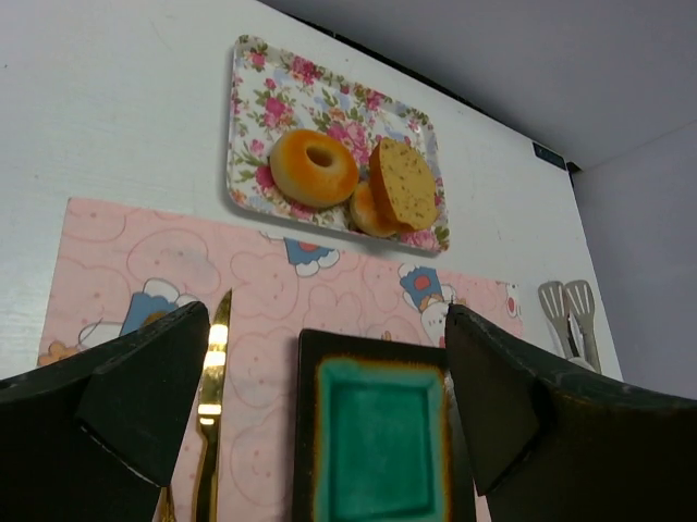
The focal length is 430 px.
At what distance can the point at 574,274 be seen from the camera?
74.3cm

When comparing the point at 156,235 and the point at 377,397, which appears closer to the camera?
the point at 156,235

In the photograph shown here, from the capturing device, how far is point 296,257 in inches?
16.95

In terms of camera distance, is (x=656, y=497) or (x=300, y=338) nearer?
(x=656, y=497)

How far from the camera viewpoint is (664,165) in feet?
2.532

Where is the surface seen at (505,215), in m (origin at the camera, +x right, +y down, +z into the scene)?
(0.262, -0.078, 0.675)

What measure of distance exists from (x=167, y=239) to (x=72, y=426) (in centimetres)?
30.9

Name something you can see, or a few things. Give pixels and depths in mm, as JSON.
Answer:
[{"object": "floral tray", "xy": [248, 115], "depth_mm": 448}, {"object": "doughnut", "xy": [314, 168], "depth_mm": 424}, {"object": "green plate", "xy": [376, 440], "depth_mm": 407}]

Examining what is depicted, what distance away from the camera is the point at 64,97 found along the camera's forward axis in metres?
0.353

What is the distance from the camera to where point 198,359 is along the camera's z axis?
0.139m

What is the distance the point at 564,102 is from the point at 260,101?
0.548m

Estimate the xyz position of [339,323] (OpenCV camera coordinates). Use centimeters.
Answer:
(-0.1, 5.9, 43.4)

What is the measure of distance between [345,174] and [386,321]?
16.4 centimetres

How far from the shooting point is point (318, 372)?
0.386m

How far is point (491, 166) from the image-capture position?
69.6cm

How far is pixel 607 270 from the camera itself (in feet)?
2.720

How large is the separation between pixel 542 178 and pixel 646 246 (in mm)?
227

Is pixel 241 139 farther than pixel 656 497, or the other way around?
pixel 241 139
